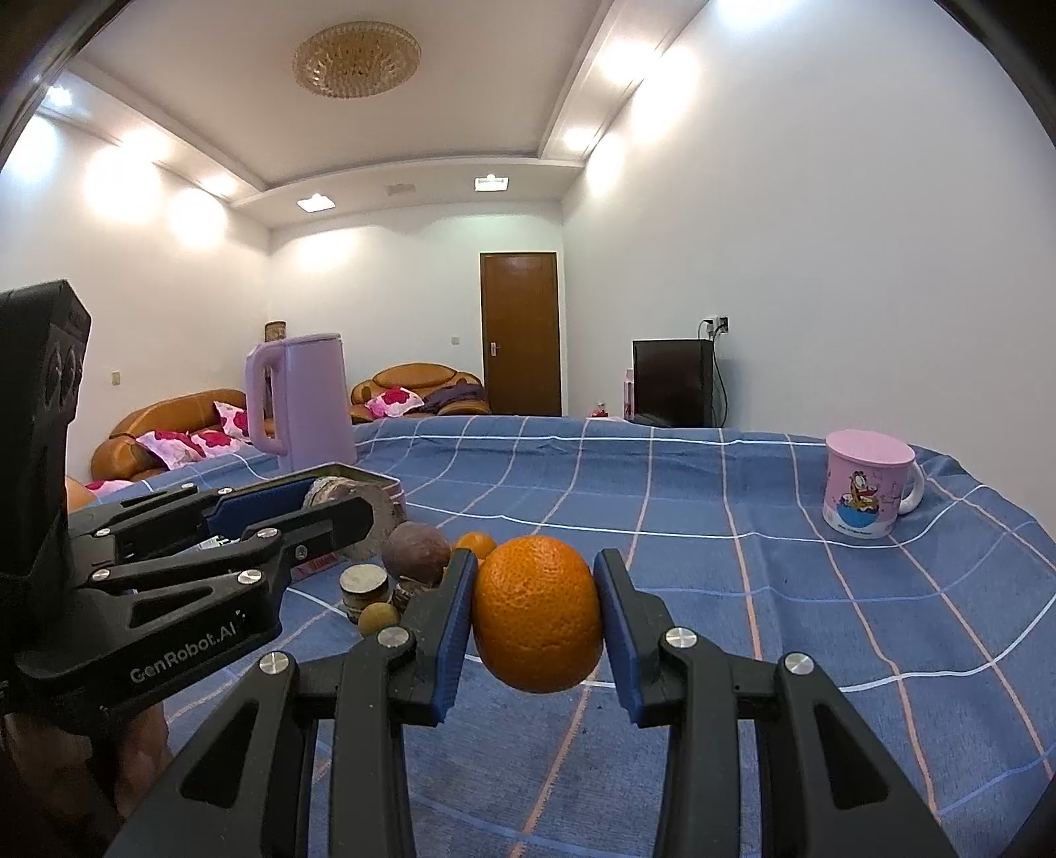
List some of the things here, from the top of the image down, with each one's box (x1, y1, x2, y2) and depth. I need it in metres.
1. brown wooden door: [481, 253, 562, 416]; 4.475 m
2. purple electric kettle: [246, 333, 356, 471]; 0.554 m
3. black television: [633, 339, 713, 428]; 1.845 m
4. brown leather sofa: [350, 362, 491, 423]; 4.064 m
5. pink floral pillow: [366, 387, 424, 418]; 3.610 m
6. pink floral pillow: [214, 401, 249, 442]; 2.550 m
7. pink mug: [823, 429, 925, 539]; 0.271 m
8. pink floral pillow: [191, 430, 250, 459]; 2.109 m
9. brown round fruit: [381, 521, 451, 587]; 0.263 m
10. small glass jar: [339, 564, 391, 622]; 0.229 m

